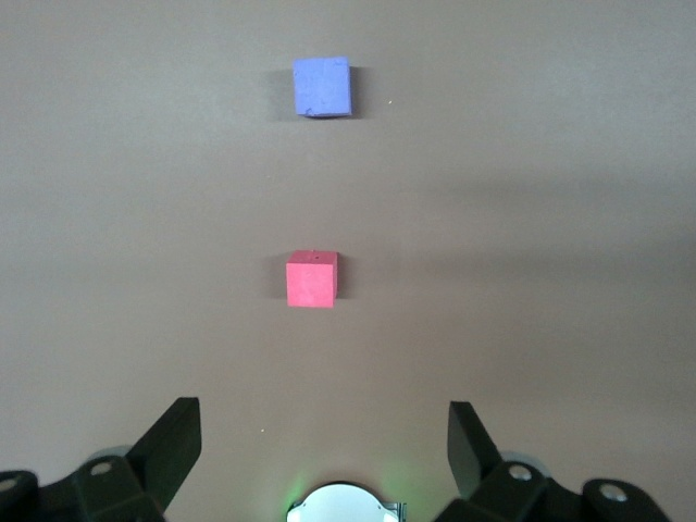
Input: Ignoring left and right, is the pinkish-red block at 311,280 up or down from the purple block at 322,85 in the picture?
Output: down
Input: Fingers open to 10 cm. Is the pinkish-red block at 311,280 narrow enough for them? Write 1 for yes and 0 for no.
Output: 1
Input: Quick one: the purple block at 322,85 narrower than 3 cm? Write 1 for yes and 0 for no.
Output: 0
